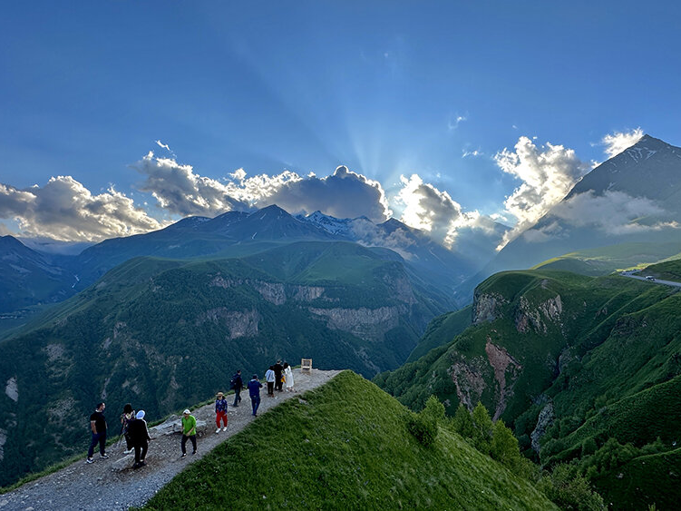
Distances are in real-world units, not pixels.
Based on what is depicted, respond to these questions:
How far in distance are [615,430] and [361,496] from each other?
69.0 meters

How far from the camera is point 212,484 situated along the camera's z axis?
727 inches

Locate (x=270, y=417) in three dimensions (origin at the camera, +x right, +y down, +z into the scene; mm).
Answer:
(-5690, 13735, 26395)

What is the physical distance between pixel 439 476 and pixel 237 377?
21808 mm

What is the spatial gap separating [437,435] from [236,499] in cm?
2722

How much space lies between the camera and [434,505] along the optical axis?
84.6ft

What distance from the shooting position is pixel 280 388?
3374cm

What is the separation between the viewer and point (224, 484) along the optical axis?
1864 cm

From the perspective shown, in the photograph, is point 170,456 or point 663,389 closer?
point 170,456

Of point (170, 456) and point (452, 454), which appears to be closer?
point (170, 456)

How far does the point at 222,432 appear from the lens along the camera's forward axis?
24.6 m

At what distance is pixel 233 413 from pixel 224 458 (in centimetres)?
805

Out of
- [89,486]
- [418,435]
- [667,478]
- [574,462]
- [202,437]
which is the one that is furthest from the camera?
[574,462]

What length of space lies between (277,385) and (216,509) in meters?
16.3

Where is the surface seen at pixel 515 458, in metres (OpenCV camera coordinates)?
(26.56, 31.16, 45.83)

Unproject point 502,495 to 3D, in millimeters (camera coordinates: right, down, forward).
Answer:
(17772, 26413, 33073)

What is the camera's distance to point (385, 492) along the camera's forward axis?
2423cm

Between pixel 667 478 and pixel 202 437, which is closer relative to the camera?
pixel 202 437

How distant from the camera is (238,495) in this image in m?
18.3

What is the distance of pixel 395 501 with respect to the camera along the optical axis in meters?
24.0

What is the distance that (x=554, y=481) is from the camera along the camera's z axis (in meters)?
47.7

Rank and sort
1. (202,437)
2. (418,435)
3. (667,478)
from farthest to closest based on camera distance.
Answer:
(667,478) > (418,435) > (202,437)

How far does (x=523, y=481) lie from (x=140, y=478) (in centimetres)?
4497
